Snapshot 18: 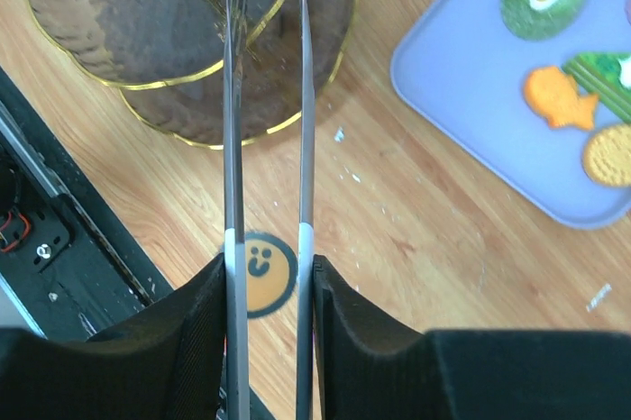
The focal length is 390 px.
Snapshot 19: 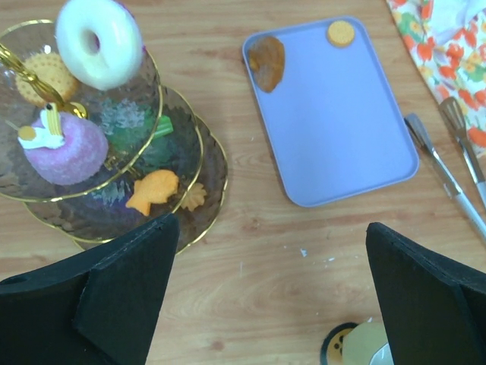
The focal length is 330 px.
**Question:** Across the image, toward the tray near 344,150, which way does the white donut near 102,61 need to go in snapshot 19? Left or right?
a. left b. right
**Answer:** b

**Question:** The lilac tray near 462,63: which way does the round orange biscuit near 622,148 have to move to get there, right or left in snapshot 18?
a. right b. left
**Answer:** b

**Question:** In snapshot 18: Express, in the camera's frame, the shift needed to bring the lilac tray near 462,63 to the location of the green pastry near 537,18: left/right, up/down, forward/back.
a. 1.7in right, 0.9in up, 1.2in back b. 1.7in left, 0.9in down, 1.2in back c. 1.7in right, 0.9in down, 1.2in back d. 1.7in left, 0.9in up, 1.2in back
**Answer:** a

